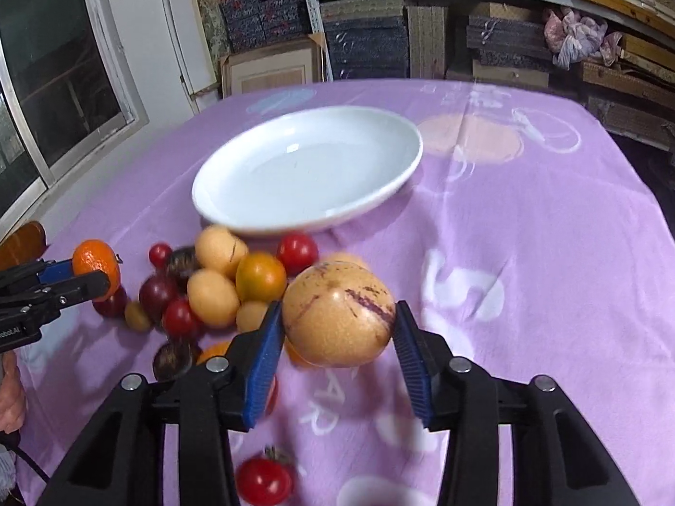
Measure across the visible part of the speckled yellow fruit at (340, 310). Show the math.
Real size ≈ 4.3 cm
Edges: (282, 310), (395, 310)
Size in the image = 395 − 282 = 113 px
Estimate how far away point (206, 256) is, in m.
0.219
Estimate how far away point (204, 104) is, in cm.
147.4
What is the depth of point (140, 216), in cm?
35.8
